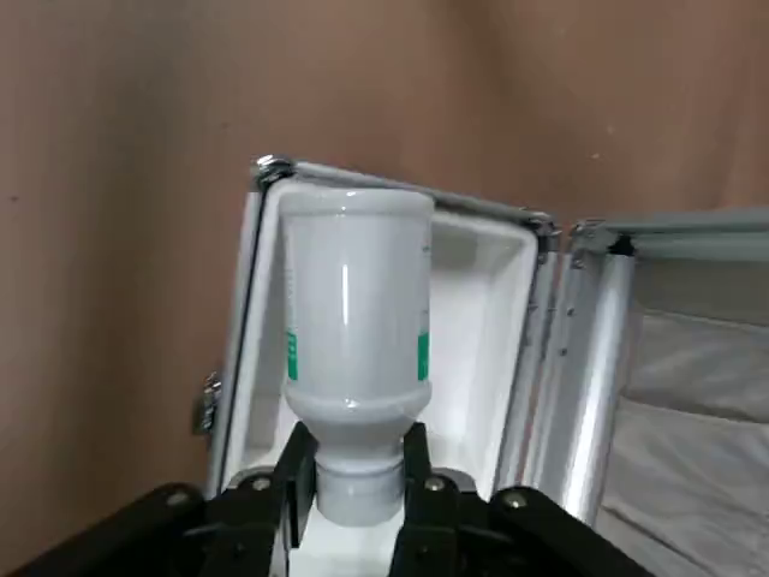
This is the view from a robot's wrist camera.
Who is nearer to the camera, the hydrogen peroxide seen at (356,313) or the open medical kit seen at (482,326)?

The hydrogen peroxide is closer.

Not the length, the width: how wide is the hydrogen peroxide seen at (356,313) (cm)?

The hydrogen peroxide seen at (356,313): about 4.1 cm.

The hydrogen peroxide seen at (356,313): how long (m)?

About 0.096 m, I think.

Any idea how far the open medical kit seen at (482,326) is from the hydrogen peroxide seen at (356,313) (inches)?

The distance is about 6.7 in.

